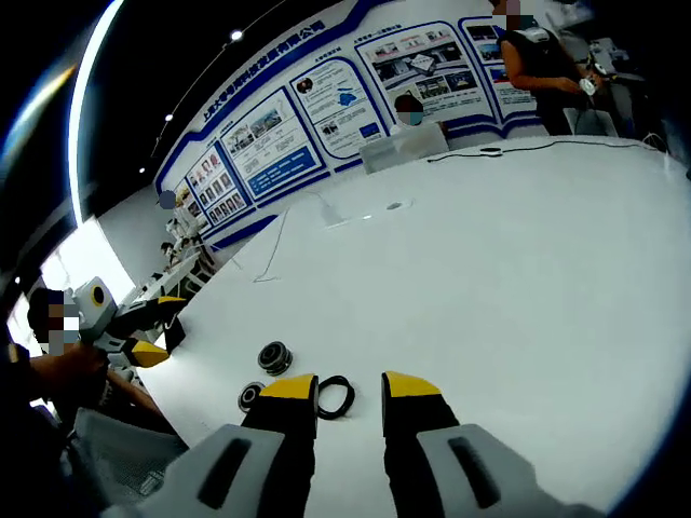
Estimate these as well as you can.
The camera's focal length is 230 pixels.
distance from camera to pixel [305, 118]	1.98 m
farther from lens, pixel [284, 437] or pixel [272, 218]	pixel [272, 218]
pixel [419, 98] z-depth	1.61 m
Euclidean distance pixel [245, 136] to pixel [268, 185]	0.71 m
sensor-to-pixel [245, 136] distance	2.23 m
